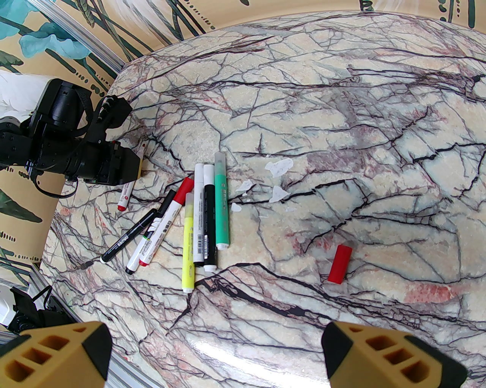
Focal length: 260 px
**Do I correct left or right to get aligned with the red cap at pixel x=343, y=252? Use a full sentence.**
The red cap at pixel x=343, y=252 lies to the gripper's right.

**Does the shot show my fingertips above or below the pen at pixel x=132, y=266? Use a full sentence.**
In the shot, the fingertips are below the pen at pixel x=132, y=266.

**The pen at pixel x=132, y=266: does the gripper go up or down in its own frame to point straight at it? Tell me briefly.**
Move down.

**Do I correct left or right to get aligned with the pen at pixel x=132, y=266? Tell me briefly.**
The pen at pixel x=132, y=266 lies to the gripper's left.

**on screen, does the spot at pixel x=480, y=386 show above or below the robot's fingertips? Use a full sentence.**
In the photo, the spot at pixel x=480, y=386 is below the robot's fingertips.

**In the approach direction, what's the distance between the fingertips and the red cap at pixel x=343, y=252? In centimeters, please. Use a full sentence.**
Along where the gripper points, the separation between its tips and the red cap at pixel x=343, y=252 is 11.5 centimeters.

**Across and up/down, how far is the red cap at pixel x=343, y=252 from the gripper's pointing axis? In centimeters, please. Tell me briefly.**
You'd move 11.8 centimeters to the right and 6.6 centimeters down.

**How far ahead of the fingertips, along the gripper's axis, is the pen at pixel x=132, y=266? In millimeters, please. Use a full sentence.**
To be level with the pen at pixel x=132, y=266, the gripper must still advance 211 millimeters.

